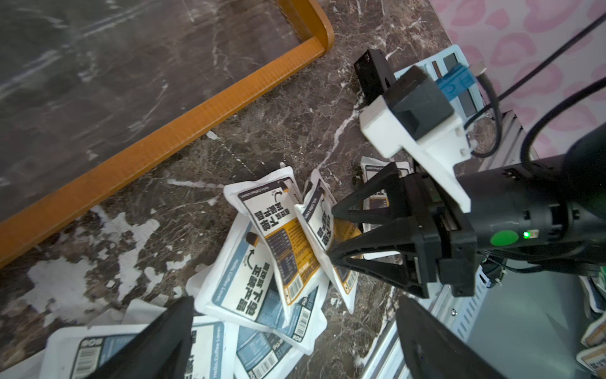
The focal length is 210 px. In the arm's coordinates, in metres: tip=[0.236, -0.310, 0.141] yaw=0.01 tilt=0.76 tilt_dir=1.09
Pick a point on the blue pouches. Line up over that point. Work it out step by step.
Blue pouches: at (239, 278)
Spot straight below the gripper: (254, 276)
Error right in the image ≈ -0.012 m
Error up in the image ≈ -0.001 m
Image right, in the arm's axes = (cos(yaw), sin(yaw)) = (cos(0.01), sin(0.01)) = (1.000, 0.010)
Image up, in the arm's axes = (-sin(yaw), cos(yaw)) = (-0.010, 1.000)
Move = error right × image right + error up × image up = -0.012 × (1.000, 0.010) + (-0.001) × (-0.010, 1.000) = (-0.012, -0.001) m
New position = tip + move = (0.236, -0.310) + (-0.012, -0.001) = (0.224, -0.311) m
Length of the move = √((-0.012)² + (-0.001)²) = 0.012 m
Lined up to begin with (within 0.02 m)? 0.012 < 0.02, so yes
